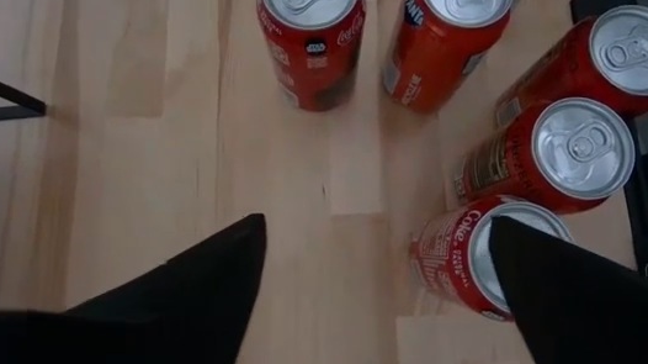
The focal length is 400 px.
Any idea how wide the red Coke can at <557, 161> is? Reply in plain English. The breadth of the red Coke can at <557, 161> is about 54 millimetres.
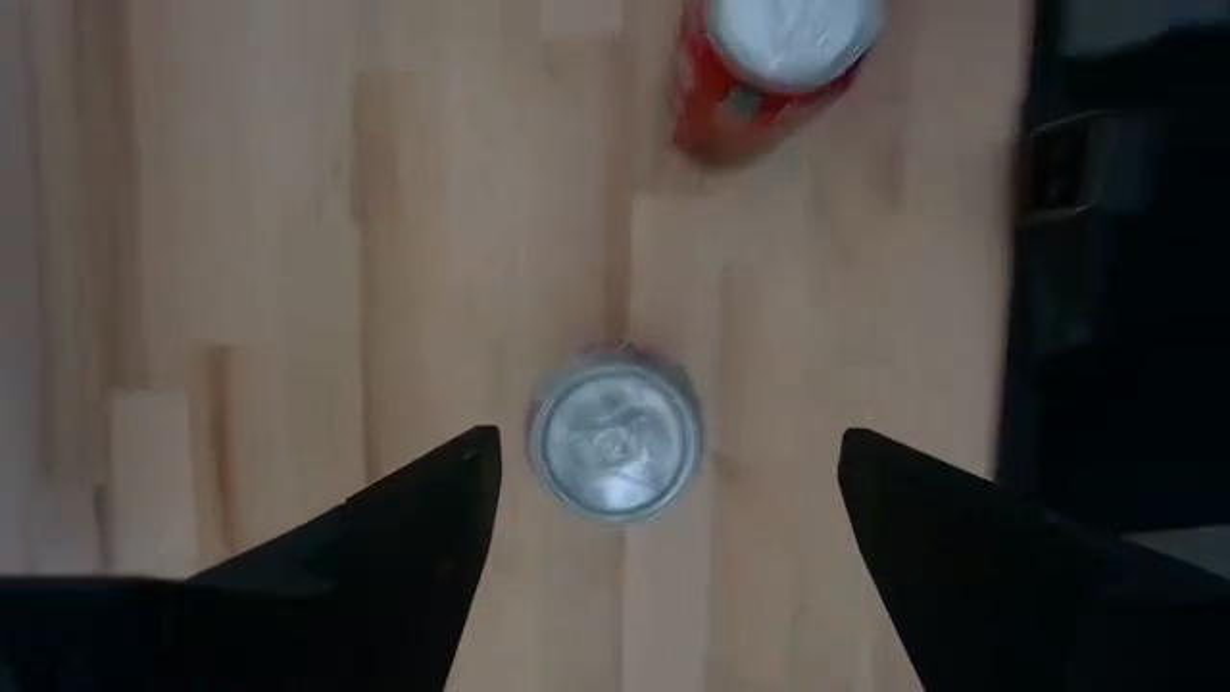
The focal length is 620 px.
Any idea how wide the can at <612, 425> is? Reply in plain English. The breadth of the can at <612, 425> is about 59 millimetres.
